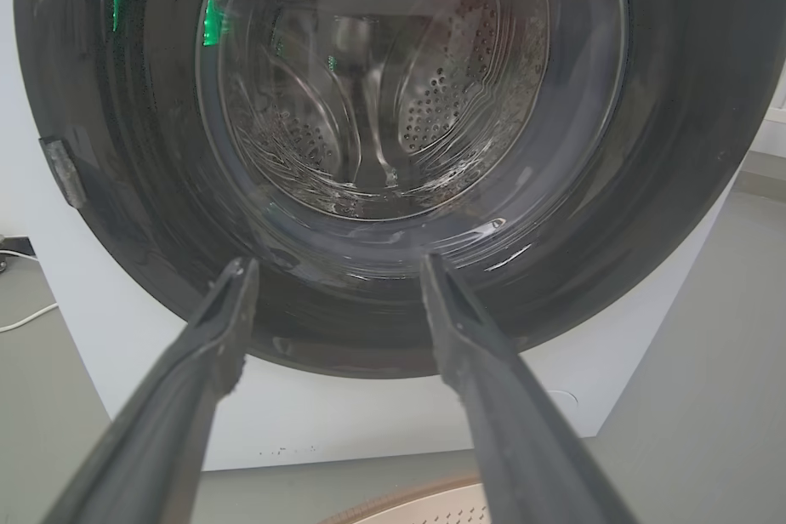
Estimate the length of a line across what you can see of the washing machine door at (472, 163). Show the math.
True size ≈ 48.1 cm
Edges: (48, 163), (739, 163)
Apparent size = 739 - 48 = 691 px
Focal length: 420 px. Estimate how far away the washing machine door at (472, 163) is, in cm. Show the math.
Depth = focal length · true size / apparent size = 420 · 48.1 / 691 = 29.2 cm
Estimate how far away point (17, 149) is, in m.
0.29
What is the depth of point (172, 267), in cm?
32.0
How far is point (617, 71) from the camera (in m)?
0.30
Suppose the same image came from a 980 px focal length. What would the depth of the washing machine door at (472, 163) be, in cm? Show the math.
Depth = focal length · true size / apparent size = 980 · 48.1 / 691 = 68.2 cm
